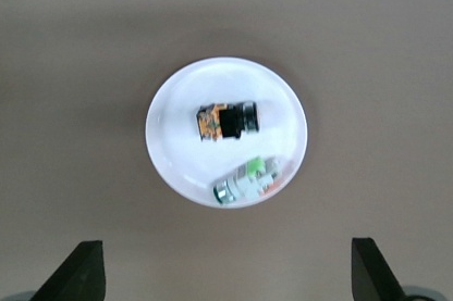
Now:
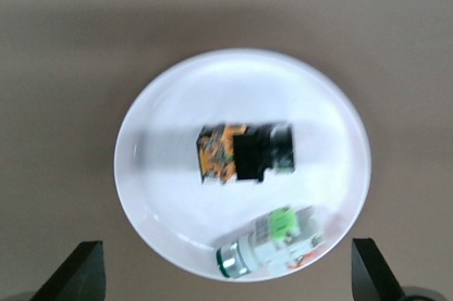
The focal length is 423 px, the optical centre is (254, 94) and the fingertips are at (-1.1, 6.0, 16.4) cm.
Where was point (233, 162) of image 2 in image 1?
[220, 127]
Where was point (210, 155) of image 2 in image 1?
[205, 123]
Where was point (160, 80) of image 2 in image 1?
[173, 77]
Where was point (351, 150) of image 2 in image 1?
[296, 119]
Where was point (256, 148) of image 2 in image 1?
[234, 117]
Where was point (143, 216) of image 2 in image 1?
[165, 167]
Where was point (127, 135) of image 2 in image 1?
[153, 113]
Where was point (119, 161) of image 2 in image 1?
[148, 129]
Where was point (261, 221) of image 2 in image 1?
[242, 167]
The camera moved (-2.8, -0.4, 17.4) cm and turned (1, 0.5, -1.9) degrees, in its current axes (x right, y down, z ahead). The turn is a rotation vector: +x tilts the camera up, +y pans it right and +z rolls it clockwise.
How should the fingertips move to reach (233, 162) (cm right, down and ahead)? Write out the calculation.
In image 1: (220, 127)
Lens distortion: small
Corrected for the turn = (220, 127) rotated by (-1, -0.5, 1.9) degrees = (215, 133)
Shift in y = 133 − 162 = -29 px
Pixels from centre = 133 − 94 = 39 px
Depth = (focal length × move down − pixels from centre × move ahead) / shift = (423 × (-0.4) − 39 × 17.4) / (-29) = (-169.2 − 678.6) / (-29) = -847.8 / (-29) = 29.2 cm
Right of the camera = (x − centre x) × depth / focal length = (233 − 254) × 29.2 / 423 = -1.4 cm
Down from the camera = (y − centre y) × depth / focal length = (162 − 94) × 29.2 / 423 = 4.7 cm
Offset = (right, down, depth) − fingertips = (-1.4, 4.7, 29.2) − (-1.1, 6.0, 16.4) = (-0.3, -1.3, 12.8) cm
Between the fingers? no
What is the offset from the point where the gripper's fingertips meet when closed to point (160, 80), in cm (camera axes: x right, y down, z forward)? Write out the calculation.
In image 1: (173, 77)
Lens distortion: small
Corrected for the turn = (173, 77) rotated by (-1, -0.5, 1.9) degrees = (170, 82)
Shift in x = 170 − 160 = 10 px
Pixels from centre = 170 − 254 = -84 px
Depth = (focal length × move right − pixels from centre × move ahead) / shift = (423 × (-2.8) − (-84) × 17.4) / 10 = (-1184.4 − (-1461.6)) / 10 = 277.2 / 10 = 27.7 cm
Right of the camera = (x − centre x) × depth / focal length = (160 − 254) × 27.7 / 423 = -6.2 cm
Down from the camera = (y − centre y) × depth / focal length = (80 − 94) × 27.7 / 423 = -0.9 cm
Offset = (right, down, depth) − fingertips = (-6.2, -0.9, 27.7) − (-1.1, 6.0, 16.4) = (-5.1, -6.9, 11.3) cm
Between the fingers? no
